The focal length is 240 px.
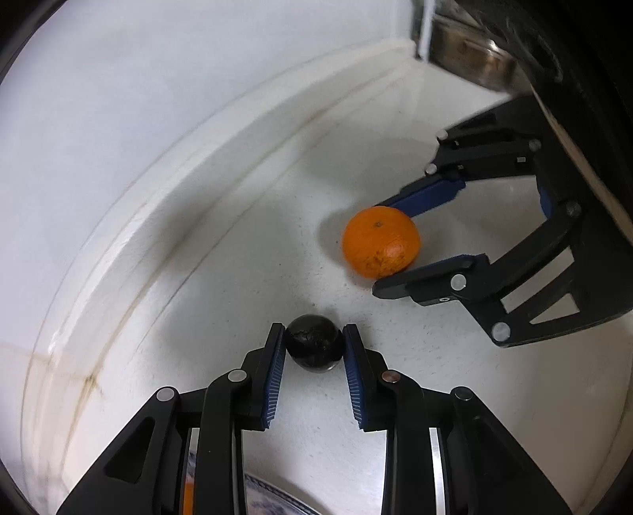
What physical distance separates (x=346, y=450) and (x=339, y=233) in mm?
141

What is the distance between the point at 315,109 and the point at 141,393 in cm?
30.4

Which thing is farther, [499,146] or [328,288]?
[328,288]

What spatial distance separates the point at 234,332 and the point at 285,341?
1.77 inches

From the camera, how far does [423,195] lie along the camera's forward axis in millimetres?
124

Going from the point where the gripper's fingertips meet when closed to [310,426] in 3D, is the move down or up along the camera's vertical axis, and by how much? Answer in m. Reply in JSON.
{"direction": "down", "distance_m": 0.055}

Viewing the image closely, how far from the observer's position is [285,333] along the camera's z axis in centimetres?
11.8

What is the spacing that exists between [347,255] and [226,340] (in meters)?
0.091

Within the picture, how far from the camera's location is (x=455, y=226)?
166 mm

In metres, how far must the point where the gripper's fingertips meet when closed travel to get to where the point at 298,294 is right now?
0.030

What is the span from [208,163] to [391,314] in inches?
6.51

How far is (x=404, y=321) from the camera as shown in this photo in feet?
0.458

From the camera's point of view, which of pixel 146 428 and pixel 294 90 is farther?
pixel 294 90

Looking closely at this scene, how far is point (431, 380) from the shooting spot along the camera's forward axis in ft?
0.405

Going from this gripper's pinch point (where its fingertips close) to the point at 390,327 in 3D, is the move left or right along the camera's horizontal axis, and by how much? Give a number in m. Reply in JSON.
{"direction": "right", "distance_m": 0.046}

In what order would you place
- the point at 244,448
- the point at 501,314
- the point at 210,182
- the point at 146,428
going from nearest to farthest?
the point at 146,428 → the point at 501,314 → the point at 244,448 → the point at 210,182

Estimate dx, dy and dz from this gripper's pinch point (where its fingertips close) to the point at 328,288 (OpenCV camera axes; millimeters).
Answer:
(9, -23, 22)

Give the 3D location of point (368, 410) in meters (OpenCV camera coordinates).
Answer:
(0.017, 0.045, 0.067)

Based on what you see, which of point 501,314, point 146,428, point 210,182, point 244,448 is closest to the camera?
point 146,428

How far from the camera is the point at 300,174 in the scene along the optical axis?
0.194 m

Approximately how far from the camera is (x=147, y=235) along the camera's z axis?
14.1cm

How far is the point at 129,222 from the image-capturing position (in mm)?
130

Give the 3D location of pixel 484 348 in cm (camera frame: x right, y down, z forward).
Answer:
(11.3, 5.3, 12.7)

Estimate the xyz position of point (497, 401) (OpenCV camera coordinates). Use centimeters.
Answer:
(12.3, 8.8, 11.0)

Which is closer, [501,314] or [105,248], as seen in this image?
[501,314]

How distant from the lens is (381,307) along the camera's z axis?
0.144 meters
